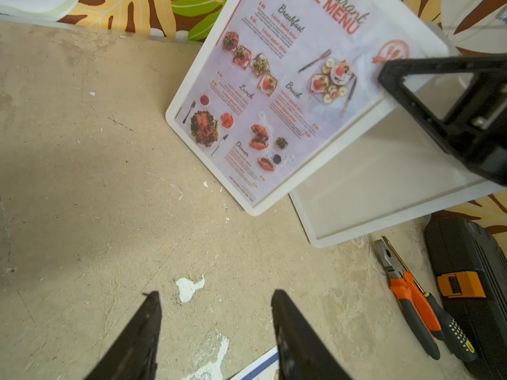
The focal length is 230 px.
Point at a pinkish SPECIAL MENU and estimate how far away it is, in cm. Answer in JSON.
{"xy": [285, 81], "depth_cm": 22.0}
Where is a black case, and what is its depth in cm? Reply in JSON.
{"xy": [462, 246], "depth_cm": 41.1}
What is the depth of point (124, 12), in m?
0.34
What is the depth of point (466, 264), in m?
0.40
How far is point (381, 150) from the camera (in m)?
0.27
